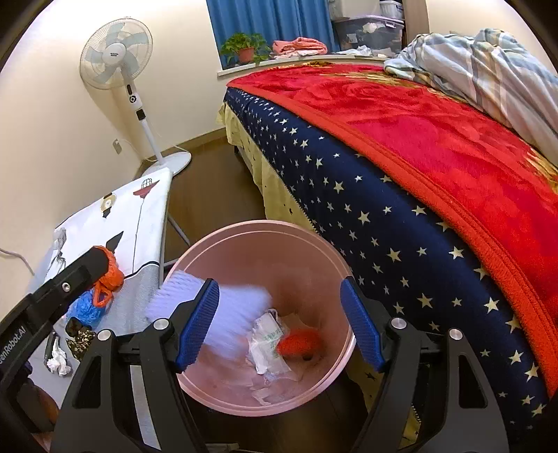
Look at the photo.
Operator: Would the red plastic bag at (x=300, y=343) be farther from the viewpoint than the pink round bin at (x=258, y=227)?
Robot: Yes
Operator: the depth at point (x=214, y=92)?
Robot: 1.221 m
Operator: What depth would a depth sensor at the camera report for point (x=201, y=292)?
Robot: 0.098 m
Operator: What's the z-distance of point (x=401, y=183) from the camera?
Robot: 0.137 m
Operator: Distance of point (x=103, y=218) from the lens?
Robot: 0.404 m
